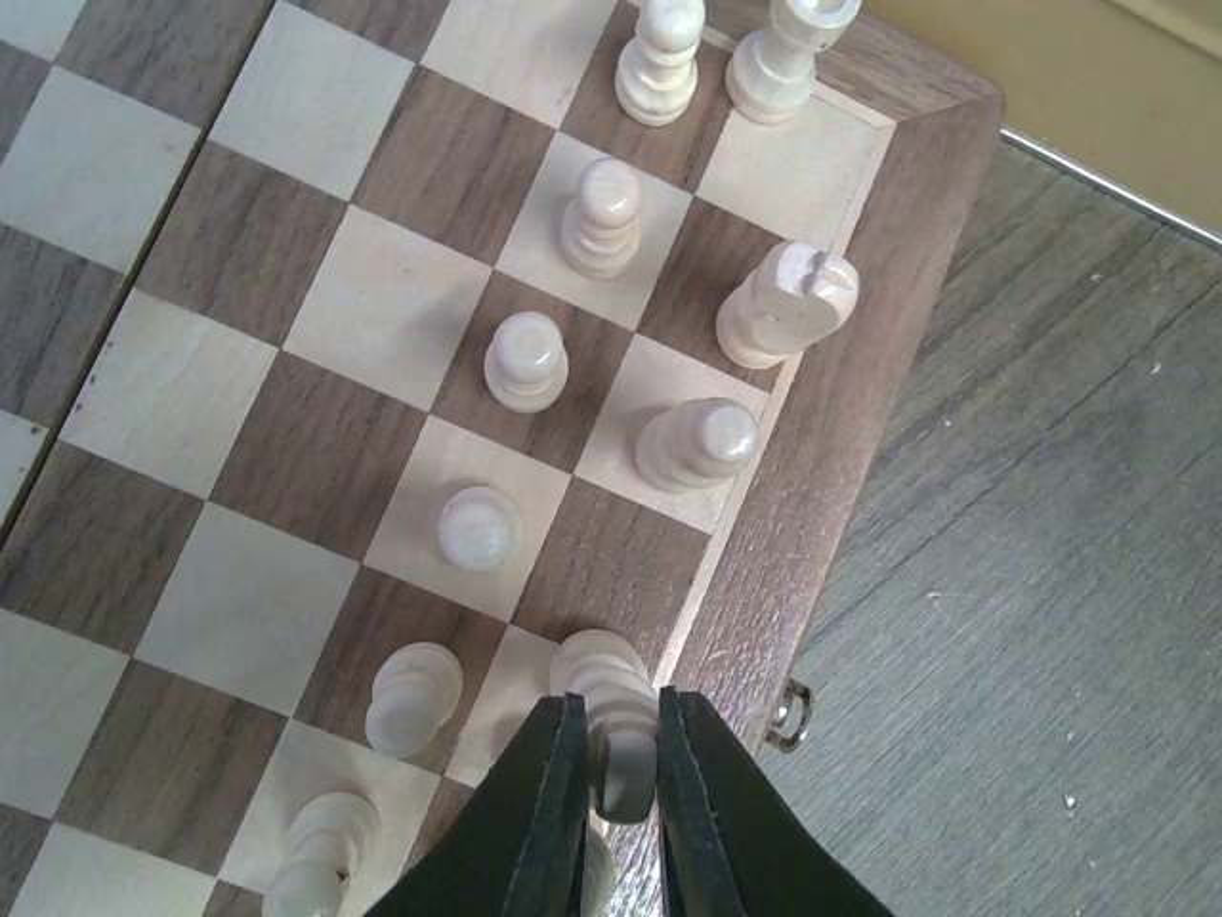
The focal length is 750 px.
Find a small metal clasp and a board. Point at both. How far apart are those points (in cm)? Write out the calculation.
Small metal clasp: at (787, 740), depth ~ 15.3 cm
Board: at (218, 558), depth ~ 13.5 cm
Offset across the image ~ 11.5 cm
Depth offset = 15.3 - 13.5 = 1.8 cm
Distance = sqrt(offset across the image**2 + depth offset**2) = sqrt(11.5**2 + 1.8**2) = 11.6 cm
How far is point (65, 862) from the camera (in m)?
0.130
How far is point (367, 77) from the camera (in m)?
0.142
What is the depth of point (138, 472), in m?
0.134
